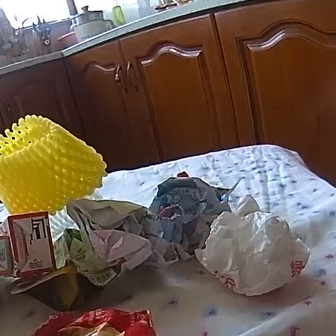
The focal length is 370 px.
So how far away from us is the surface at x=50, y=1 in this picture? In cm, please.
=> 218.5 cm
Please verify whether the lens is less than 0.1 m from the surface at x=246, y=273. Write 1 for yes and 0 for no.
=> 0
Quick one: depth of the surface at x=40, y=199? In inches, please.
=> 10.7 in
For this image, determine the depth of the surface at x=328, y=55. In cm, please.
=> 77.3 cm
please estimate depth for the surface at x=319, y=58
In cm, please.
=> 79.2 cm
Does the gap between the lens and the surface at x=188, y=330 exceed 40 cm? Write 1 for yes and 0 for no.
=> 0
